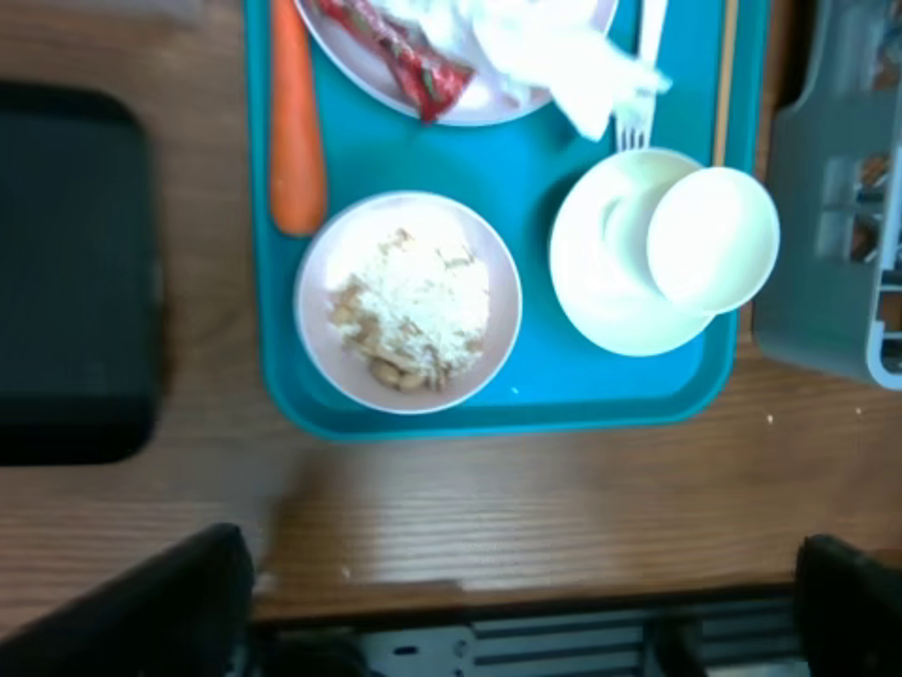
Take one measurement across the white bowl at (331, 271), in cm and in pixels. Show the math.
True size ~ 12.1 cm
Opposite edges: (295, 302), (521, 302)
Size in pixels = 521 - 295 = 226 px
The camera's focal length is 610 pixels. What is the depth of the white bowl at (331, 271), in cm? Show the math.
Distance = focal length * true size / size in pixels = 610 * 12.1 / 226 = 32.7 cm
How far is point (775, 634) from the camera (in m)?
0.48
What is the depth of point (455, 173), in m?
0.37
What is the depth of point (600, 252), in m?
0.39
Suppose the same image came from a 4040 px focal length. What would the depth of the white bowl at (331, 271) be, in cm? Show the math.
Distance = focal length * true size / size in pixels = 4040 * 12.1 / 226 = 216.3 cm
